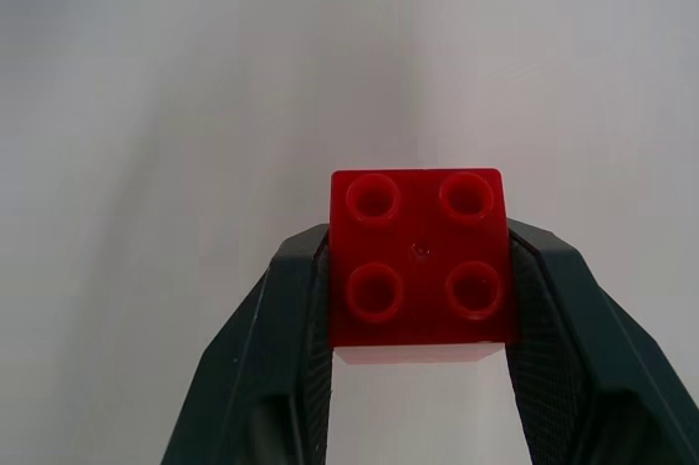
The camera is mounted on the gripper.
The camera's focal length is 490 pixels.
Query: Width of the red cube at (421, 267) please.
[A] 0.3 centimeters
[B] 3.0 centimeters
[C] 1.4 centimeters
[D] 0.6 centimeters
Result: B
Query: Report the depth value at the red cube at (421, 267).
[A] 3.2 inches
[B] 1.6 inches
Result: A
